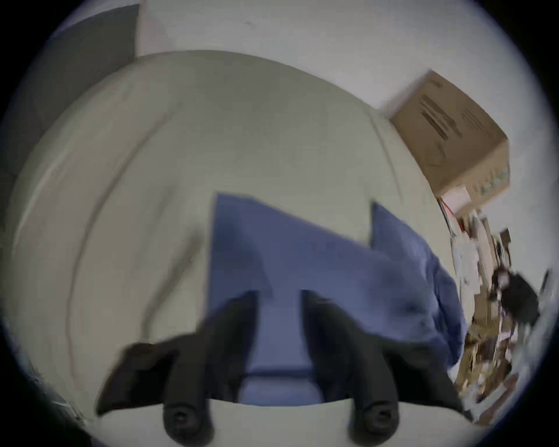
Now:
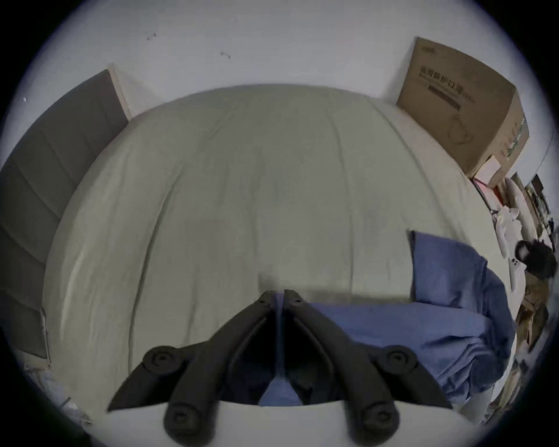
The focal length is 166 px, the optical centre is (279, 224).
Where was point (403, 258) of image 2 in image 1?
[364, 219]
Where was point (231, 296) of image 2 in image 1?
[210, 202]
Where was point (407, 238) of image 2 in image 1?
[370, 207]
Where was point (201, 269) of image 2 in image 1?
[187, 175]
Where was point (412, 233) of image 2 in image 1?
[375, 205]
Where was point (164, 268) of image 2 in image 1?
[149, 170]
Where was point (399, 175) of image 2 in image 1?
[372, 164]
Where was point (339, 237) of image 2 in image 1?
[314, 183]
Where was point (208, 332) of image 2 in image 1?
[177, 233]
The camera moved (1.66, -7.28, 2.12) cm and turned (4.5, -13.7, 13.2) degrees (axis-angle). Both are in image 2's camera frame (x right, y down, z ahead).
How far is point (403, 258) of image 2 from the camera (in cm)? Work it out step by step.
Same point in image 1: (364, 219)
Lens distortion: too large to triangulate
Estimated depth ≈ 18.1 cm
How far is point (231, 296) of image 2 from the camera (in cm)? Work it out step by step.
Same point in image 1: (210, 202)
Lens distortion: too large to triangulate
Estimated depth ≈ 15.8 cm
